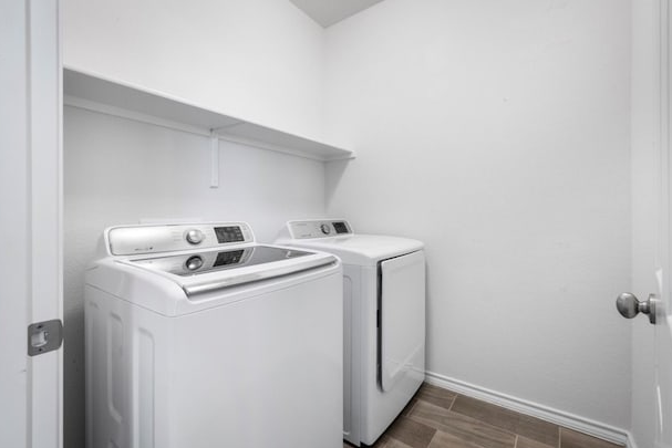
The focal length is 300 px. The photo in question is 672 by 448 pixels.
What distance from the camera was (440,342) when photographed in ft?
6.42

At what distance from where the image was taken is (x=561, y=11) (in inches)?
61.8

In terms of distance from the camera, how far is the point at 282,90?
7.17ft

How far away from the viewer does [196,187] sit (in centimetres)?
163

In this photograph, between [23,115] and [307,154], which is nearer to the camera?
[23,115]

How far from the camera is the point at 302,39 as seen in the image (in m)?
2.34

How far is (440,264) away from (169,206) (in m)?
1.64

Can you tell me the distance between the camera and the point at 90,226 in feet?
4.17

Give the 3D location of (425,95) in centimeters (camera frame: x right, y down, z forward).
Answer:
(62, -88, 201)

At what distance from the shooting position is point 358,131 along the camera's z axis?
2327 millimetres

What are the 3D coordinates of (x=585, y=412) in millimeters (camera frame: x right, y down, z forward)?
(1312, 989, 1511)

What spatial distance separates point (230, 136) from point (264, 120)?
0.34 m

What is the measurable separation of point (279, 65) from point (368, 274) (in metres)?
1.68

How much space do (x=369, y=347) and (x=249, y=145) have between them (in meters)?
1.40

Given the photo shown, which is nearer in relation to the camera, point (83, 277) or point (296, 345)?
point (296, 345)

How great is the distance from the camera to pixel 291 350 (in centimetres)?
100

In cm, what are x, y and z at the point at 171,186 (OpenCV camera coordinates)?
(-84, -19, 153)

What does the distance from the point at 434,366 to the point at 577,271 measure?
1040 millimetres

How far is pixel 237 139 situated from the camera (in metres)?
1.82

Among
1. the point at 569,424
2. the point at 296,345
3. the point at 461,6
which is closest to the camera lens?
the point at 296,345

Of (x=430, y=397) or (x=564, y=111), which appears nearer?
(x=564, y=111)

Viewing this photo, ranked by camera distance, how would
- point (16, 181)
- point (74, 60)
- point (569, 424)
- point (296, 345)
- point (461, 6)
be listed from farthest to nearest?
point (461, 6)
point (569, 424)
point (74, 60)
point (296, 345)
point (16, 181)

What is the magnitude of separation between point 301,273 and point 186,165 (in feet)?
3.24
